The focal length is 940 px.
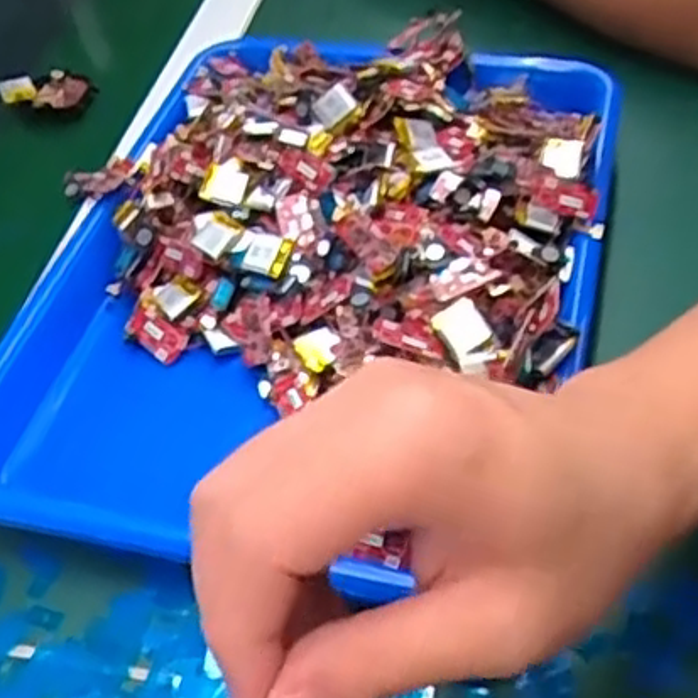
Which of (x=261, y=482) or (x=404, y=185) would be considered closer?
(x=261, y=482)

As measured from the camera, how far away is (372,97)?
48.3cm

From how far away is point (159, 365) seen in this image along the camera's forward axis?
435mm

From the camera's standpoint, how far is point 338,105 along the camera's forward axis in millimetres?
466

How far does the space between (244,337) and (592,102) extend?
249 millimetres

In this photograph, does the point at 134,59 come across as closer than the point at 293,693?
No

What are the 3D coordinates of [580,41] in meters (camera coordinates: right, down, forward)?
(0.142, -0.189, 0.575)

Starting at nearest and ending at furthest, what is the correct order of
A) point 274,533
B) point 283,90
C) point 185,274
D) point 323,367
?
point 274,533, point 323,367, point 185,274, point 283,90

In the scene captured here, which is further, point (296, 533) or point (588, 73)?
point (588, 73)

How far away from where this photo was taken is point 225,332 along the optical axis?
17.14 inches

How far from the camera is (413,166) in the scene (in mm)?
445

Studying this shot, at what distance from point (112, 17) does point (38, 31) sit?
0.099 meters

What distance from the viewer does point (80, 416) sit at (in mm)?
423

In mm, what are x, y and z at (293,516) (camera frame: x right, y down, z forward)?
(-11, 34, 194)

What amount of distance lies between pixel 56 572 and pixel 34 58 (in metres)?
1.009

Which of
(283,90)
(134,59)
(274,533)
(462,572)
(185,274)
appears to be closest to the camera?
(274,533)

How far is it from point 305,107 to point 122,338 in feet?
0.471

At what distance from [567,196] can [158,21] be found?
35.48 inches

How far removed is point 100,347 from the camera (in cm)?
45.1

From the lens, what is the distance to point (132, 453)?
15.90 inches

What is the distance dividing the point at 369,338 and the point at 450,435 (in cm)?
18.8

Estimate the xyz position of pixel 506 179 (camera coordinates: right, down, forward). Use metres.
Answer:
(0.071, -0.076, 0.424)

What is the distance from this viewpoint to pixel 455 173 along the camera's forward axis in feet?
1.423
